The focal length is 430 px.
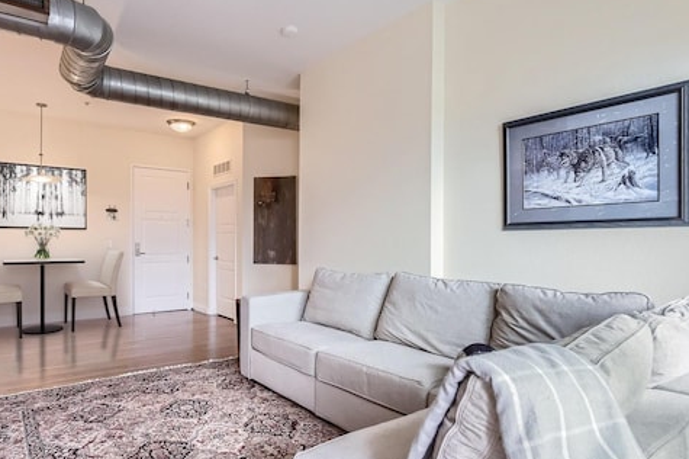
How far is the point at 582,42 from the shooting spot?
2.65m

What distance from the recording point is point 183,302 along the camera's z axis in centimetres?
689

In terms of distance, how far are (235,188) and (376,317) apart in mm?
3484

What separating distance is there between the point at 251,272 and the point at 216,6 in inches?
130

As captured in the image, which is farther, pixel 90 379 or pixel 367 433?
pixel 90 379

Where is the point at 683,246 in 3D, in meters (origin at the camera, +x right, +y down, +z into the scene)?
(1.65, 0.09, 2.27)

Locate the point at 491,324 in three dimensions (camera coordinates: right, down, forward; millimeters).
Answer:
(826, 546, 2537)

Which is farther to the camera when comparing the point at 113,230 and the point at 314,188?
the point at 113,230

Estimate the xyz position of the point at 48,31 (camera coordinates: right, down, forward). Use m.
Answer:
(-1.88, -1.26, 2.64)

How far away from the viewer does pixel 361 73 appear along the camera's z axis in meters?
3.84

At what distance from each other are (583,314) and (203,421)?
2.22 m

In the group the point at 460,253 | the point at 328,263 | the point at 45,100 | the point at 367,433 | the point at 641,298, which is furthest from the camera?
the point at 45,100

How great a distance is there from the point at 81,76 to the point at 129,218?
11.1 feet

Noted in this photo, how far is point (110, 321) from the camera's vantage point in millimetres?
5726

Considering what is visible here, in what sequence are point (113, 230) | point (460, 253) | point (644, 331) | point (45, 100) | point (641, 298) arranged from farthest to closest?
point (113, 230) > point (45, 100) > point (460, 253) > point (641, 298) > point (644, 331)

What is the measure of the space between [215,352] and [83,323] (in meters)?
2.58

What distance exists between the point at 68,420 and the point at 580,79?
147 inches

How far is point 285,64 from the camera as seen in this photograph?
4.32m

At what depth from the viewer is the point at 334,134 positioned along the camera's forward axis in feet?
13.5

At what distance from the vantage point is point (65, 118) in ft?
18.9

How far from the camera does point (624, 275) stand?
2.47 meters

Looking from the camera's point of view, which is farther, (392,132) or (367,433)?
(392,132)

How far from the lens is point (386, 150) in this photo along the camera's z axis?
3.60 meters
